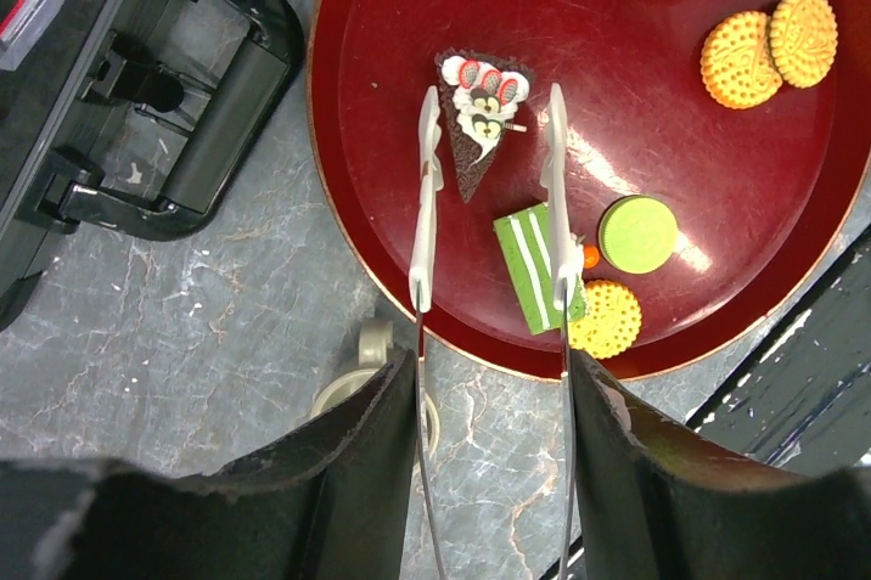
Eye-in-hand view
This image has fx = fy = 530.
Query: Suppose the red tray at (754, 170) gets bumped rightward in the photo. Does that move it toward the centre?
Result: no
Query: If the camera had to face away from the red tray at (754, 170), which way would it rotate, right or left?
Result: left
